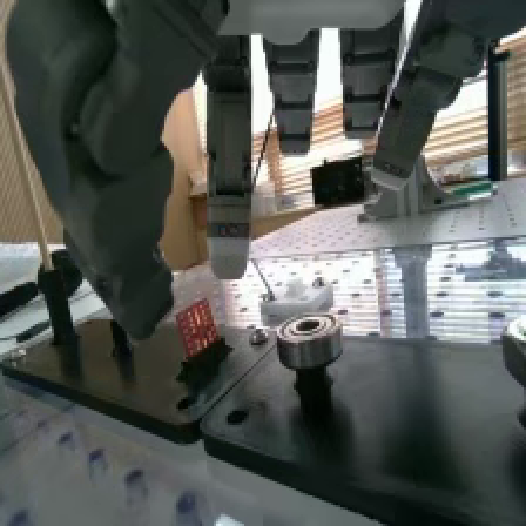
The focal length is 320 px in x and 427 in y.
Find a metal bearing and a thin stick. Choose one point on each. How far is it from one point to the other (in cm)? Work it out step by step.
Metal bearing: pixel (306, 341), depth ~ 10.8 cm
Thin stick: pixel (19, 153), depth ~ 21.7 cm
Offset in the image plane ~ 19.7 cm
Depth offset = 21.7 - 10.8 = 10.9 cm
Total distance = sqrt(offset in the image plane**2 + depth offset**2) = sqrt(19.7**2 + 10.9**2) = 22.5 cm
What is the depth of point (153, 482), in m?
0.102
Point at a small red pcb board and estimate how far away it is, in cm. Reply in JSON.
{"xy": [196, 325], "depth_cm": 15.2}
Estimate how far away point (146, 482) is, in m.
0.103
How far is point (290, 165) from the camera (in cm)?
305.7
